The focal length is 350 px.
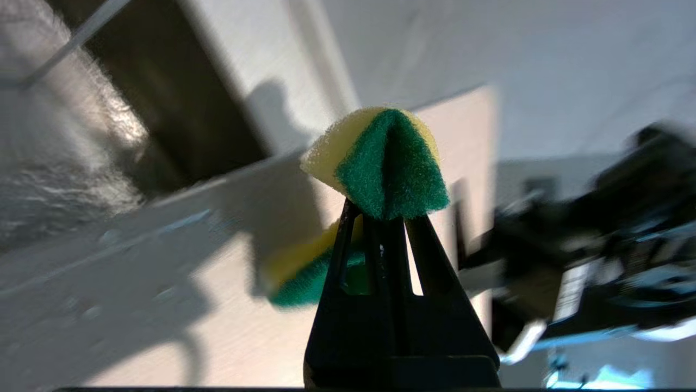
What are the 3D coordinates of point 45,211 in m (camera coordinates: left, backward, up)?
(0.375, -0.436, -0.011)

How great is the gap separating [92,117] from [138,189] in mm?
114

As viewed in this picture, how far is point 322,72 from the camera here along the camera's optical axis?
1.785 feet

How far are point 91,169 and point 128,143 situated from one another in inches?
2.53

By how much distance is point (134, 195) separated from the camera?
525mm

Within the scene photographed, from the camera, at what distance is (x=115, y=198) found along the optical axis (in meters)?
0.50

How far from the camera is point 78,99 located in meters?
0.47

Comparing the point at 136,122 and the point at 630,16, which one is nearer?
the point at 630,16

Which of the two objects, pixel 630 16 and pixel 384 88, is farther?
pixel 384 88

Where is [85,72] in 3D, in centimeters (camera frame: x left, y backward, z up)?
(35.7, -47.7, 17.7)

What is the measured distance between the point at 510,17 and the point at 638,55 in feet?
0.50

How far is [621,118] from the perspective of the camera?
46.0 centimetres

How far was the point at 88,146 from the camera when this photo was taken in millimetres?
478

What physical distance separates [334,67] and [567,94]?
327 millimetres

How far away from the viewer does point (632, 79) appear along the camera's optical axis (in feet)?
1.41

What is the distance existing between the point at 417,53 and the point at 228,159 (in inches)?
12.34

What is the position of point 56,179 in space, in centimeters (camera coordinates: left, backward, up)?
(37.2, -44.8, 2.9)

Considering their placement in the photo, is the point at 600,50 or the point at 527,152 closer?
the point at 600,50

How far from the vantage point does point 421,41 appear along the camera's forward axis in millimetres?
484

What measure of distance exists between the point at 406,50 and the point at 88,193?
479 millimetres

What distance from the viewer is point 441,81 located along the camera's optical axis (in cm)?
51.1
